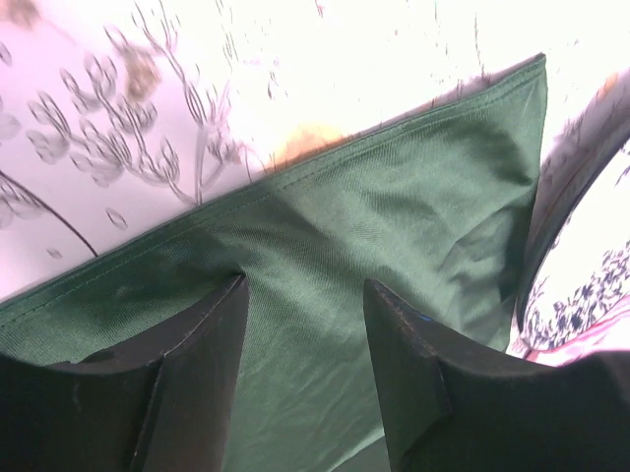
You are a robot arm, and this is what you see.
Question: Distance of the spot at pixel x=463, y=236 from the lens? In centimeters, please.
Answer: Depth: 21.2cm.

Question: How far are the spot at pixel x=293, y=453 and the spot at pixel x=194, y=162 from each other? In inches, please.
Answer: ~7.7in

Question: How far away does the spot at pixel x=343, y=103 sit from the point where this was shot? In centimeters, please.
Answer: It's about 13.5cm away.

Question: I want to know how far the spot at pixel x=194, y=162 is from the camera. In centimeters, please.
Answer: It's about 11.9cm away.

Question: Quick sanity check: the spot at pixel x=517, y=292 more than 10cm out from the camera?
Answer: Yes

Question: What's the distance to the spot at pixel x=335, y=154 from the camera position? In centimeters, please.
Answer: 14.2cm or so.

